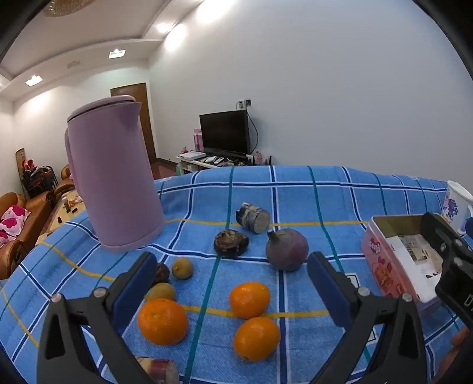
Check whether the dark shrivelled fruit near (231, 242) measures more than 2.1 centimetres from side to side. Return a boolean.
True
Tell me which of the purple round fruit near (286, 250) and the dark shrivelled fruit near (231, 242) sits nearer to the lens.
The purple round fruit
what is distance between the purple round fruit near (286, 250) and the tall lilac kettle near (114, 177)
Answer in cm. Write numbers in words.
Twenty-four centimetres
